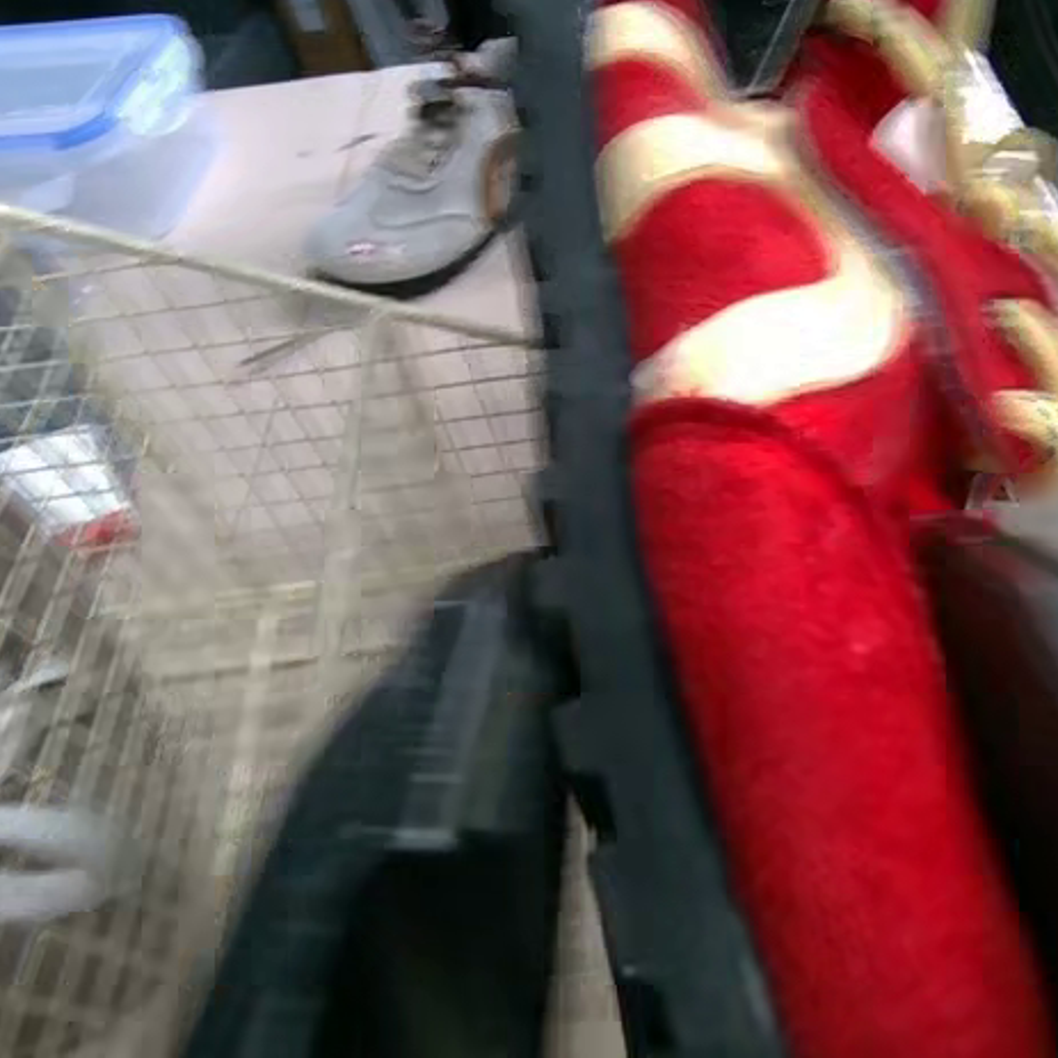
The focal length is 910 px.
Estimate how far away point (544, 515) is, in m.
0.076
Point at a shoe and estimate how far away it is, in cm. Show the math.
Pixel: (433, 202)
Opposite edges: (388, 150), (501, 230)
Apparent size = √((501 − 388)² + (230 − 150)²) = 138 px
Physical size ≈ 6.5 cm
Distance = focal length × physical size / apparent size = 910 × 6.5 / 138 = 42.9 cm
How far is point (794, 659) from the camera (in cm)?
6.2
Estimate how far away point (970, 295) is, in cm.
9.9
